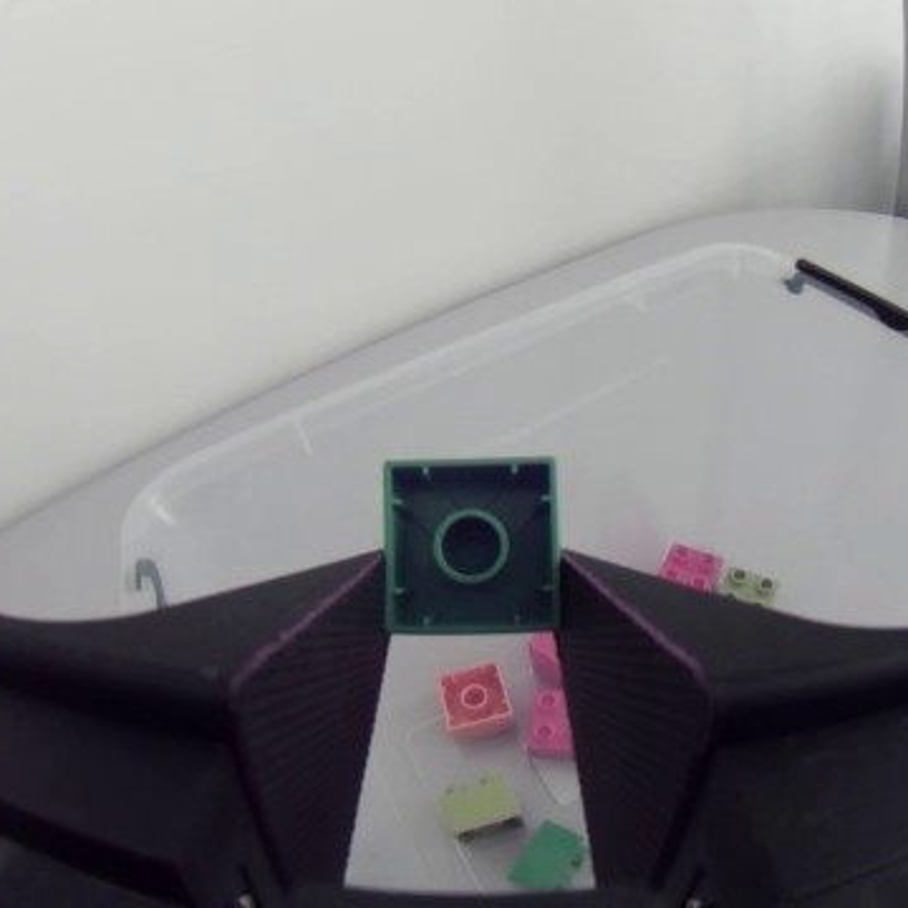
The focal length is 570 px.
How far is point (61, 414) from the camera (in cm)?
44.8
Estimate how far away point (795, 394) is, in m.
0.23
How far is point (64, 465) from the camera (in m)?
0.47
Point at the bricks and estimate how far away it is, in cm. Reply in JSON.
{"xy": [477, 699], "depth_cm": 25.3}
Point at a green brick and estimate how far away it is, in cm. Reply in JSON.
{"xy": [472, 535], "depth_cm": 10.3}
